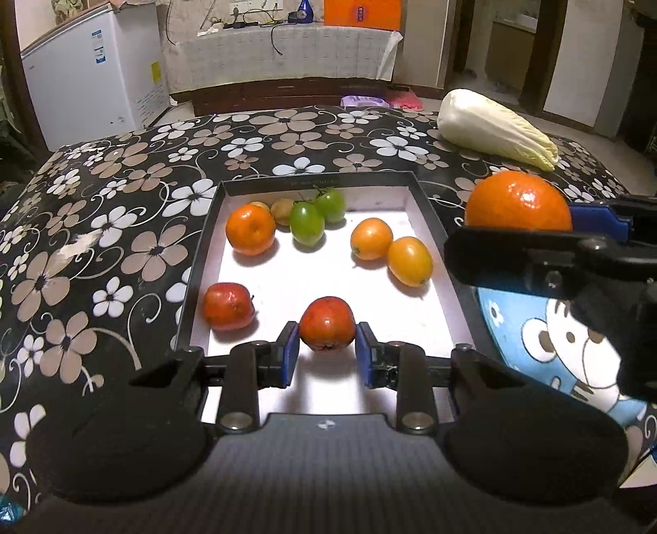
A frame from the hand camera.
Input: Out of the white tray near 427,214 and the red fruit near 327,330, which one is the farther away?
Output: white tray
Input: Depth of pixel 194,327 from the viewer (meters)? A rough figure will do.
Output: 0.17
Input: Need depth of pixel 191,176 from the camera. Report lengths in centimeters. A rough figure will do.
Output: 34
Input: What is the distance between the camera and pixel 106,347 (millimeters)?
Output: 184
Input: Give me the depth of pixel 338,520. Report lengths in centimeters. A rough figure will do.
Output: 3
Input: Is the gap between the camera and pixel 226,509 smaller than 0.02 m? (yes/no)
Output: No
